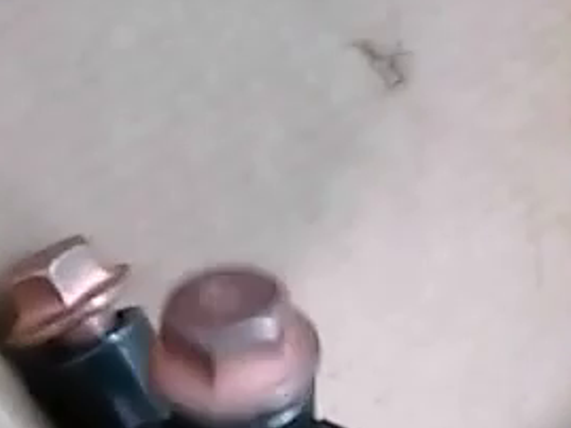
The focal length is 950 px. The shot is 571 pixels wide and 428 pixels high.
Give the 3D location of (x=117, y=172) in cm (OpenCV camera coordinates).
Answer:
(-2.8, -0.7, 16.1)

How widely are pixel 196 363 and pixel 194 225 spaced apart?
5.6 centimetres

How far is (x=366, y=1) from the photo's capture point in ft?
0.565

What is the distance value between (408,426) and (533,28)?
0.257 ft

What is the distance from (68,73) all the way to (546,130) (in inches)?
3.49

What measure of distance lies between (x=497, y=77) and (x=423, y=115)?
1.7cm

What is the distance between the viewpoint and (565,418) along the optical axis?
0.187m

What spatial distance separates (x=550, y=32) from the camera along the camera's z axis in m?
0.183

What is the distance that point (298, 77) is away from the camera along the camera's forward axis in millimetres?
169

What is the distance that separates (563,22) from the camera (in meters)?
0.183

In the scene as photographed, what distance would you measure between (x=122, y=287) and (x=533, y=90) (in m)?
0.085

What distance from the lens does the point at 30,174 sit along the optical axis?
0.157 metres

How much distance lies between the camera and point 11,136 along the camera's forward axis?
15.6cm

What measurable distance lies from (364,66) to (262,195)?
30 mm

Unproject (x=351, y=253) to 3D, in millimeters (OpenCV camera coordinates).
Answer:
(12, 7, 173)

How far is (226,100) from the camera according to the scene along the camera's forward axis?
0.166 meters

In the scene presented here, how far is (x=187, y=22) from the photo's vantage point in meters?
0.163

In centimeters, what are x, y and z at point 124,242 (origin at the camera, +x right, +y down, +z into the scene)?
(-2.7, 0.5, 16.1)
